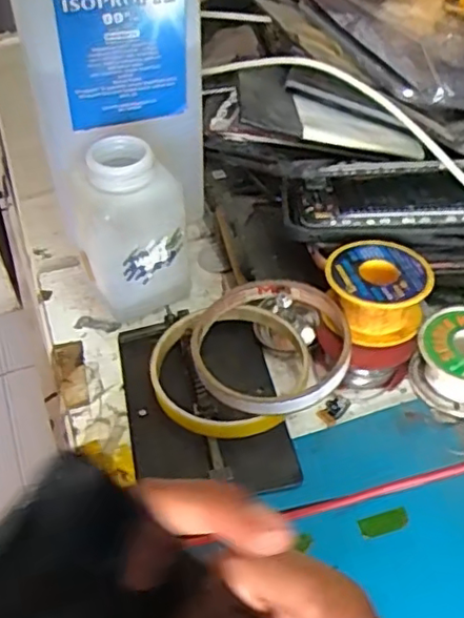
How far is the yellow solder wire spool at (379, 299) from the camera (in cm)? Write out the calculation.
Edges: (325, 278), (435, 278)
Real span ≈ 5.8 cm
Span in the image = 435 − 325 = 110 px
Focal length ≈ 650 px
Depth = focal length × real span / span in the image = 650 × 5.8 / 110 = 34.3 cm
